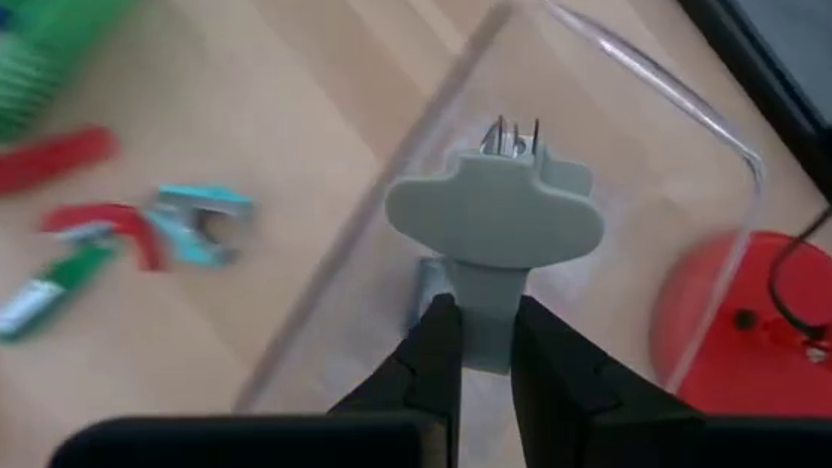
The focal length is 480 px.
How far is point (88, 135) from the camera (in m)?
0.27
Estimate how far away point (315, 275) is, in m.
0.29
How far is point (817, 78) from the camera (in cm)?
34.1
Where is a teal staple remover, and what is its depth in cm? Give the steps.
Pixel: (184, 205)
Edges: (188, 262), (203, 186)
Apparent size = sqrt((203 - 188)**2 + (262 - 186)**2) = 77 px
Actual size ~ 4.3 cm
Distance from the camera = focal length * actual size / apparent size = 480 * 4.3 / 77 = 26.8 cm
